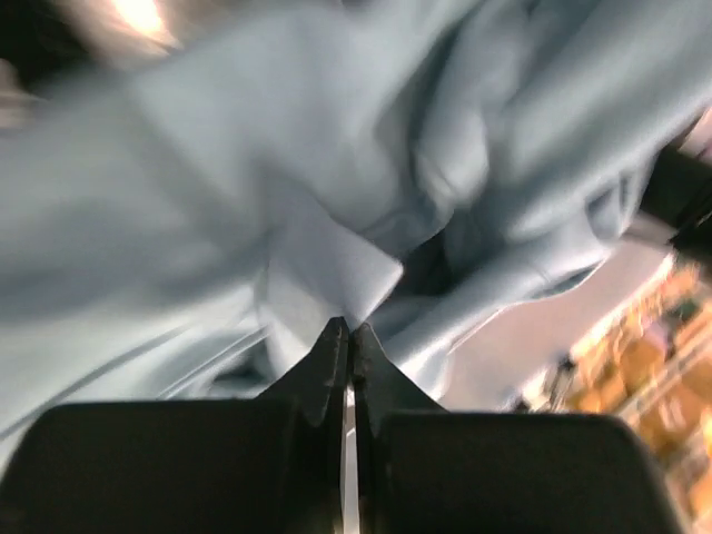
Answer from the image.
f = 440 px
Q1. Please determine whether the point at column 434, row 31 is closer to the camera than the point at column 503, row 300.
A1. Yes.

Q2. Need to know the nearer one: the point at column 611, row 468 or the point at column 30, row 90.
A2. point at column 611, row 468

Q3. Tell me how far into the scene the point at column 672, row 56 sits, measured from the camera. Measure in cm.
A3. 17.9

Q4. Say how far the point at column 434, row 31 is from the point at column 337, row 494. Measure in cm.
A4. 17.0

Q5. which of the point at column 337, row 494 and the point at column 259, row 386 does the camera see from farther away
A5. point at column 259, row 386

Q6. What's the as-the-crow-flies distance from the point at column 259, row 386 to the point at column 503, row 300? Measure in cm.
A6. 13.8

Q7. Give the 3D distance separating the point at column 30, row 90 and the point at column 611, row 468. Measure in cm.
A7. 15.7

